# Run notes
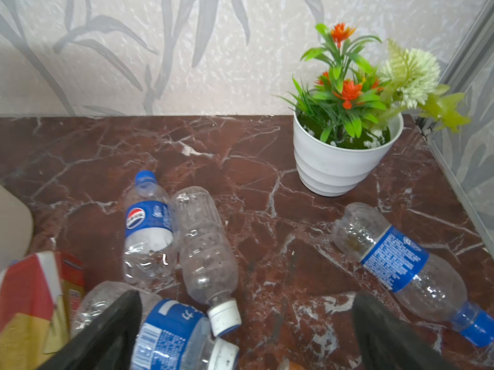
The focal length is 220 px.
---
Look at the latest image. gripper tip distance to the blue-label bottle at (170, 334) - 0.15 m
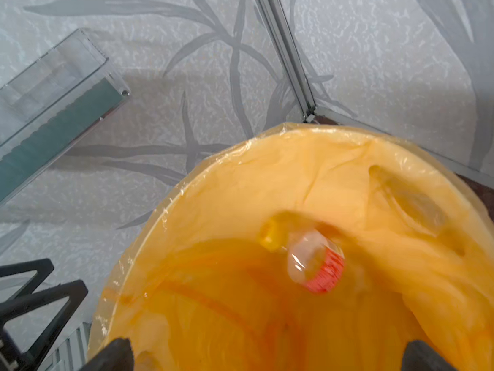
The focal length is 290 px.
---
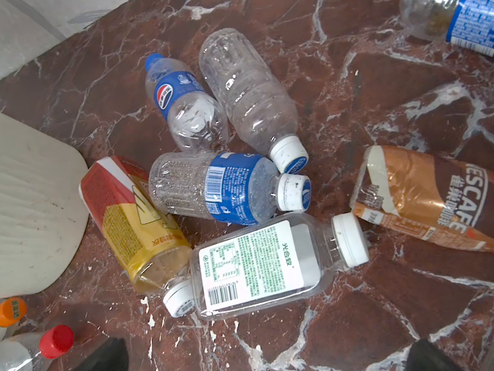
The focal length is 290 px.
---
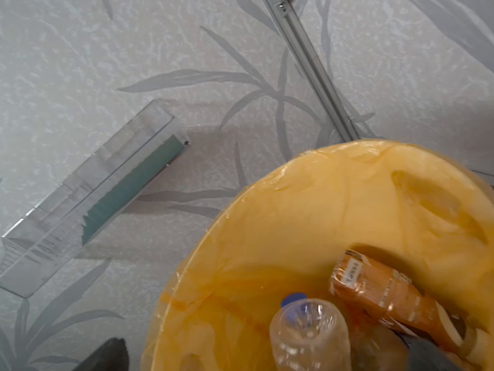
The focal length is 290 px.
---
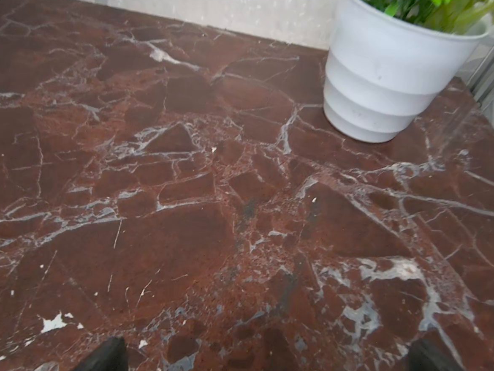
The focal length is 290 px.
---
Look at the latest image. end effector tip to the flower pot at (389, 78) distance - 0.23 m
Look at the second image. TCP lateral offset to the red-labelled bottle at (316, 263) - Right 0.06 m
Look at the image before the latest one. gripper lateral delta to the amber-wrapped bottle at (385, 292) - Right 0.13 m
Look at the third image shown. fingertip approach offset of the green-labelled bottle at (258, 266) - 0.13 m
